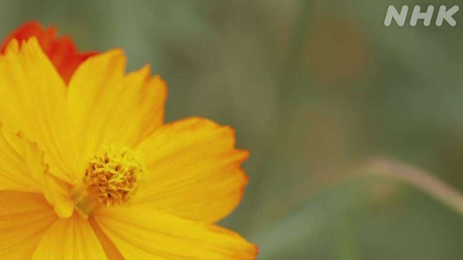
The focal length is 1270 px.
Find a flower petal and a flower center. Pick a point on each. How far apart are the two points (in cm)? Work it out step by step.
Flower petal: at (178, 252), depth ≈ 21.5 cm
Flower center: at (111, 177), depth ≈ 21.2 cm
Difference in the image plane ≈ 1.7 cm
Depth difference = 21.5 - 21.2 = 0.3 cm
Total distance = √(difference in the image plane² + depth difference²) = √(1.7² + 0.3²) = 1.7 cm
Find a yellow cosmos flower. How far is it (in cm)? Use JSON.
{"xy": [90, 207], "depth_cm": 22.0}
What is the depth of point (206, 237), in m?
0.215
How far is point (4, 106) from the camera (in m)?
0.208
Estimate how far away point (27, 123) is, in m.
0.211
